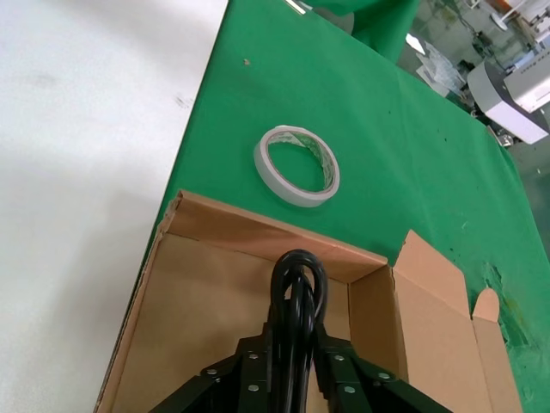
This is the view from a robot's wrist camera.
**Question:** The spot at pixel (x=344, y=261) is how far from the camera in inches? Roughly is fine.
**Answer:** 11

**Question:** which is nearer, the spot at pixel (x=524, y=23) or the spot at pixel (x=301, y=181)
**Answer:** spot at pixel (x=301, y=181)

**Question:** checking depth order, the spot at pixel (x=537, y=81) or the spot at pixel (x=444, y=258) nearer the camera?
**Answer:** spot at pixel (x=444, y=258)

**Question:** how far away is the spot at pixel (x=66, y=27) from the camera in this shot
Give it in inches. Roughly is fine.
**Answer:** 11

